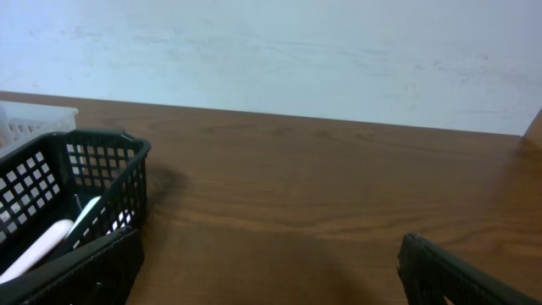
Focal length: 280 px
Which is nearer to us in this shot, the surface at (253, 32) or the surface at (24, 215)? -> The surface at (24, 215)
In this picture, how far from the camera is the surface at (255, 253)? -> 0.294 meters
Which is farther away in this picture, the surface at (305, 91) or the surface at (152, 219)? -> The surface at (305, 91)
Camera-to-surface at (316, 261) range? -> 0.291 meters
